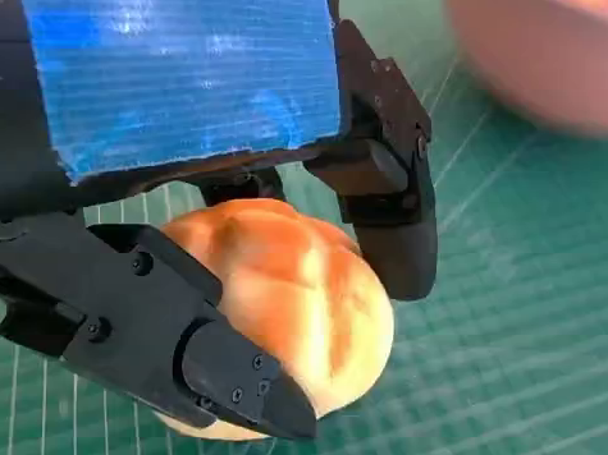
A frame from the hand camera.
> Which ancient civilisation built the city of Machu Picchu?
The Inca
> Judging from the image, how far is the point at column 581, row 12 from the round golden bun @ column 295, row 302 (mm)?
149 mm
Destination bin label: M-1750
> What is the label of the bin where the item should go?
The item should go in the bin labelled M-1750.
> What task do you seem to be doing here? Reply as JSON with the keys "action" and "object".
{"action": "grasping", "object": "bread roll"}
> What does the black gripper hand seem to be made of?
It seems to be made of hard black plastic or metal parts held together with screws.
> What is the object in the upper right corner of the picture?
It looks like part of a pink bowl.
